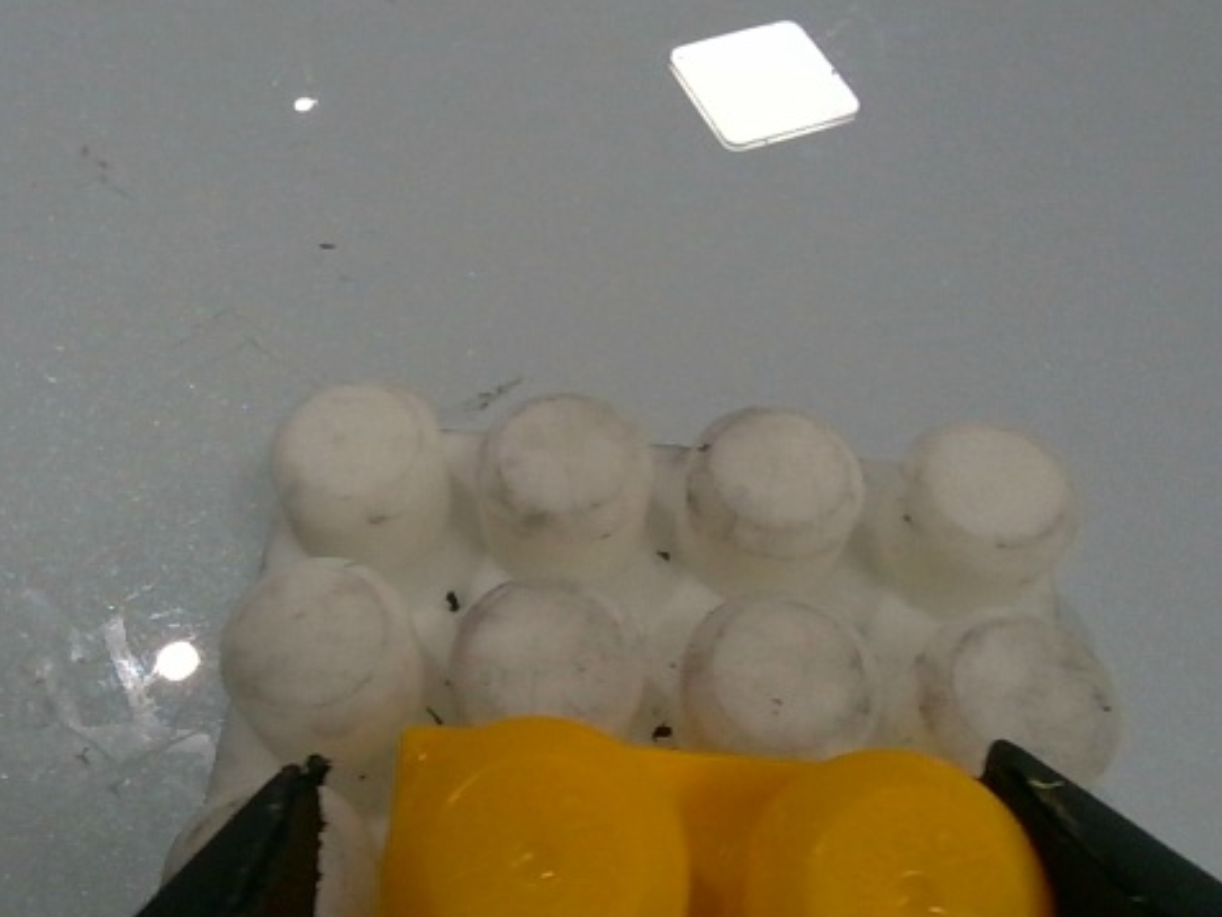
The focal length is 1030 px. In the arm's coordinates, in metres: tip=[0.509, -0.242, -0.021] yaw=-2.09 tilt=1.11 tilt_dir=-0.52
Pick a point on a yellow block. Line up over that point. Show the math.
Yellow block: pixel (707, 905)
Where the gripper would land: (618, 752)
Error right in the picture ≈ 0.007 m
Error up in the picture ≈ -0.016 m
Picture right, in the arm's axes = (cos(yaw), sin(yaw)) = (cos(-2.09), sin(-2.09)) = (-0.496, -0.868)
Picture up, in the arm's axes = (-sin(yaw), cos(yaw)) = (0.868, -0.496)
Move = error right × picture right + error up × picture up = 0.007 × (-0.496, -0.868) + (-0.016) × (0.868, -0.496) = (-0.017, 0.002) m
Goal = tip + move = (0.509, -0.242) + (-0.017, 0.002) = (0.492, -0.240) m
Distance to move = √((-0.017)² + 0.002²) = 0.017 m
Lined up before the move (within 0.02 m)? 0.017 < 0.02, so yes
